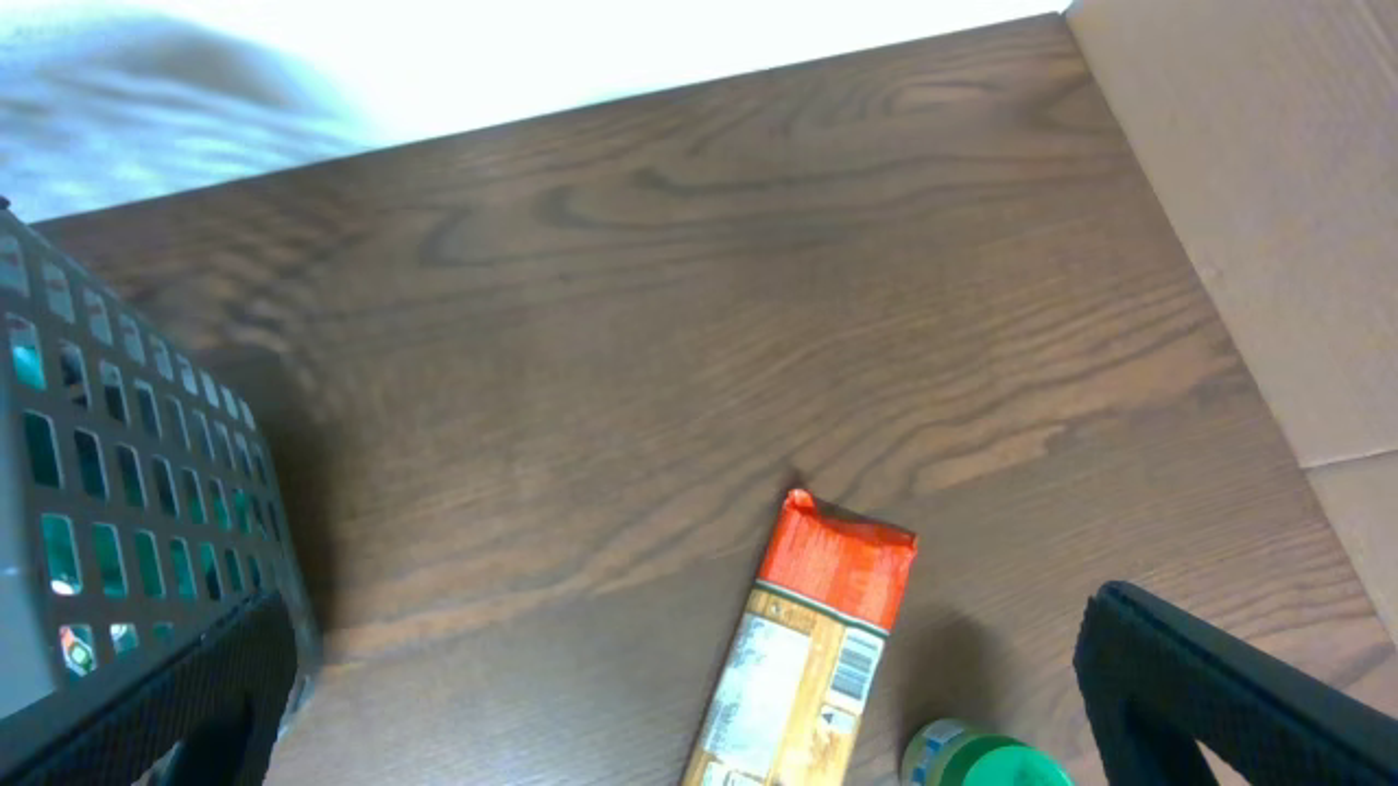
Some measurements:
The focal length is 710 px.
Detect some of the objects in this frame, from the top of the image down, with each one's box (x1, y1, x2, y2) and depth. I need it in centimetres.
1. cardboard box: [1068, 0, 1398, 635], 45.6 cm
2. gray plastic basket: [0, 203, 319, 720], 26.6 cm
3. red snack bar package: [682, 489, 917, 786], 40.6 cm

